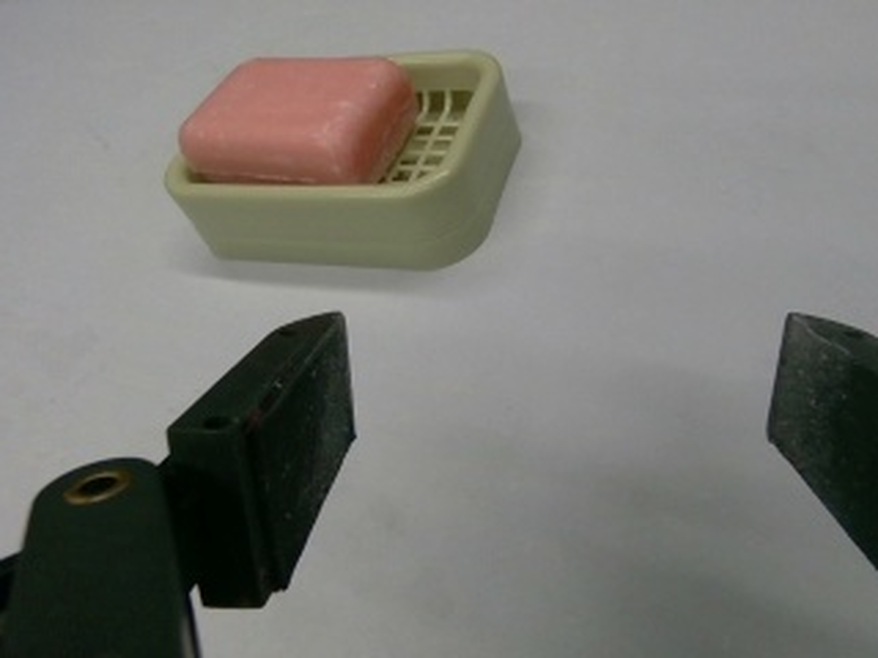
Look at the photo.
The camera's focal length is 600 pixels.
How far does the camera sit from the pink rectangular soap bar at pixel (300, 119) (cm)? 20.2 cm
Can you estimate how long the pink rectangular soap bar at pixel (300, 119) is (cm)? 8.3 cm
